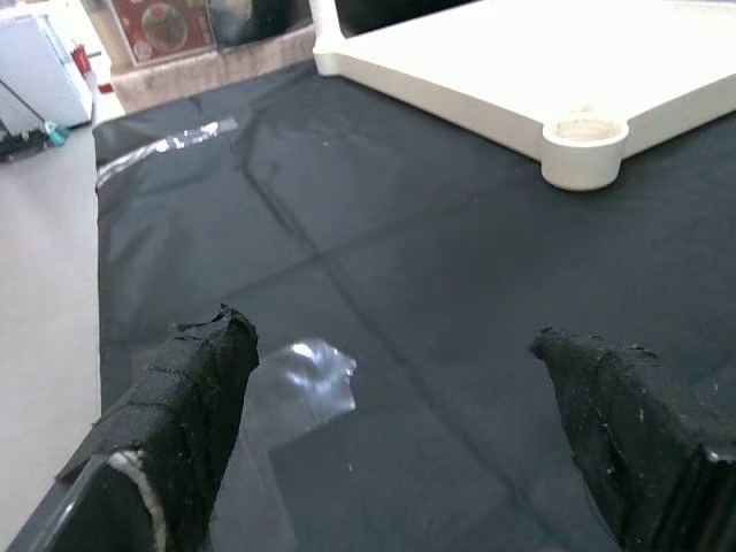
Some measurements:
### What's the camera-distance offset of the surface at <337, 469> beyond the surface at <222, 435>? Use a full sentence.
Measured from the camera, the surface at <337, 469> sits behind the surface at <222, 435> by 12.5 centimeters.

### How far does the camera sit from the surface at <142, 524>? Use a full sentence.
The surface at <142, 524> appears at a camera distance of 6.0 centimeters.

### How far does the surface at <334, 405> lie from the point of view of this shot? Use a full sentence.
Relative to the camera, the surface at <334, 405> sits at a depth of 23.6 centimeters.

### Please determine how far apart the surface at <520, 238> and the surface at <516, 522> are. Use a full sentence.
The distance separating the surface at <520, 238> and the surface at <516, 522> is roughly 19.2 centimeters.

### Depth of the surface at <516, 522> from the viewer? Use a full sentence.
The distance between the camera and the surface at <516, 522> comes out to 17.8 centimeters.

